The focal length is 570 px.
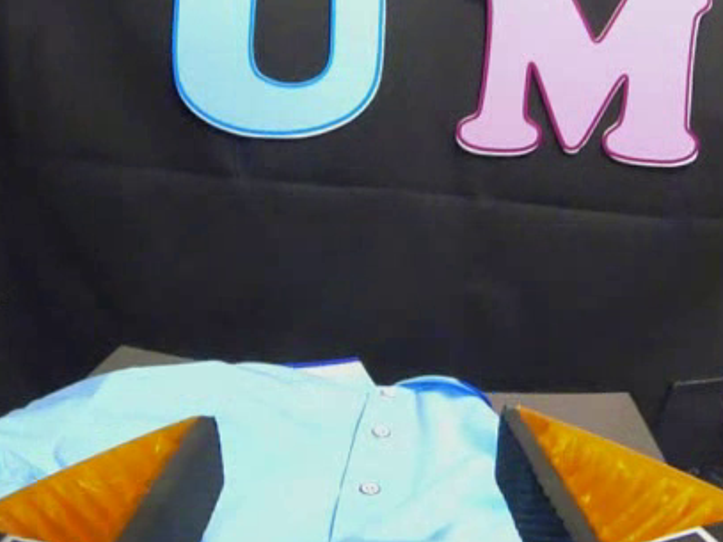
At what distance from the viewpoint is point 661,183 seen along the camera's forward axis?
754 mm

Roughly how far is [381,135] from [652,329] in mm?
569

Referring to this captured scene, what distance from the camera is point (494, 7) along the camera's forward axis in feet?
2.169

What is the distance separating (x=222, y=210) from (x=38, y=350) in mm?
487

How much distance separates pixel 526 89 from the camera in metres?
0.706

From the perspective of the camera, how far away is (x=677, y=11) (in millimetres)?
648

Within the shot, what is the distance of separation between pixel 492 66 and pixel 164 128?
46.1 cm

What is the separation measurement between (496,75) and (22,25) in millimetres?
709

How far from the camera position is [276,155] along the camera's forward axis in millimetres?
751

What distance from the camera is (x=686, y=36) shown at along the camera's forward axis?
66.3 cm

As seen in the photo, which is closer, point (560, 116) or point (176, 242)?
point (560, 116)

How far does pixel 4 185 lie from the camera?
780 millimetres

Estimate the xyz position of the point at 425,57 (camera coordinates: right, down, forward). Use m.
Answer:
(0.084, -0.315, 0.693)

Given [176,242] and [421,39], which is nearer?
[421,39]

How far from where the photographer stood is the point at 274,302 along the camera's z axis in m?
0.841

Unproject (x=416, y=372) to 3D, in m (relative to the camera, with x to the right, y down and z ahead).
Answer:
(0.084, 0.185, 0.885)

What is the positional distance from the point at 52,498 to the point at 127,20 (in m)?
0.776

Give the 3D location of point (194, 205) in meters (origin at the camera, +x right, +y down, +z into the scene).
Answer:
(-0.236, -0.101, 0.783)

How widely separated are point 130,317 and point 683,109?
3.011 feet

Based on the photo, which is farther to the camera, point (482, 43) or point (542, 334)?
point (542, 334)

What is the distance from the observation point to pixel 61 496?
0.098 meters
